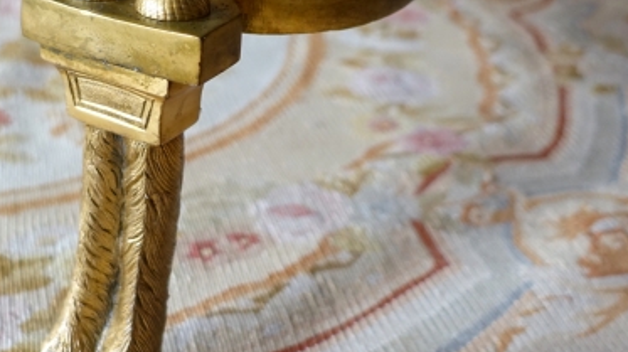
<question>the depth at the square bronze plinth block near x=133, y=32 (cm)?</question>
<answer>41.1cm</answer>
